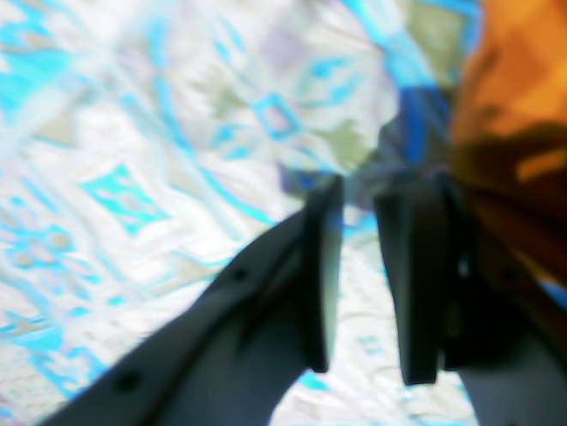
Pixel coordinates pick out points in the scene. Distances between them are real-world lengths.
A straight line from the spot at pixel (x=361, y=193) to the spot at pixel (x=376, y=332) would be 2.3in long.
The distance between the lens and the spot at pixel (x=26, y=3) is 6.5in.
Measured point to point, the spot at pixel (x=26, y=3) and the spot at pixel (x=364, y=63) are 4.4in apart.
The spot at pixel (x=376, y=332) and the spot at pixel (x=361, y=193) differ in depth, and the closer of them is the spot at pixel (x=361, y=193).
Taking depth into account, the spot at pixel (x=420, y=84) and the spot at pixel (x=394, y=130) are 0.6in apart.
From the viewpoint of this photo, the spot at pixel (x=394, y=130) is 4.7in away.
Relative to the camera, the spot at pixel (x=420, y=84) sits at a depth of 4.3in.
